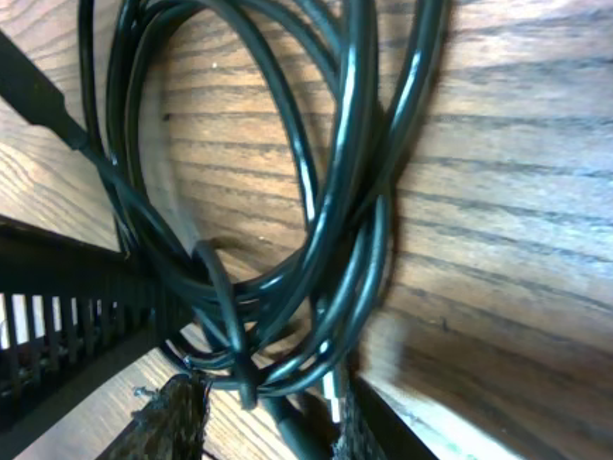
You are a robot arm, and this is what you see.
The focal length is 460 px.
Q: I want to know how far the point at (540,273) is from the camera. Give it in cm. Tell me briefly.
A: Approximately 8.2 centimetres.
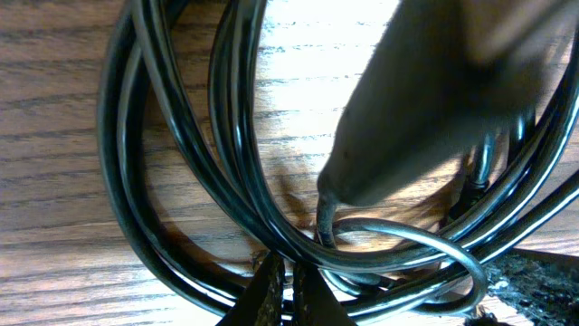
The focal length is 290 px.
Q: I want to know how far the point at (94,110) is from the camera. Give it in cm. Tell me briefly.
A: Approximately 6.4 centimetres.
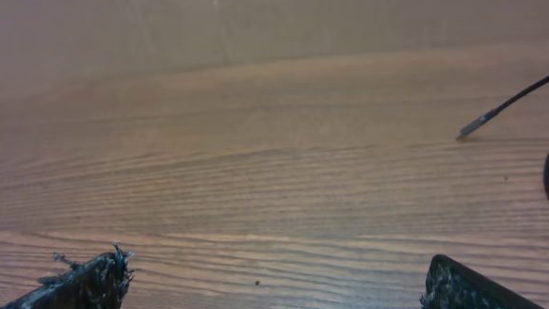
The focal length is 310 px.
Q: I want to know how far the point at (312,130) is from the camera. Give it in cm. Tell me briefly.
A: Approximately 37.3 centimetres.
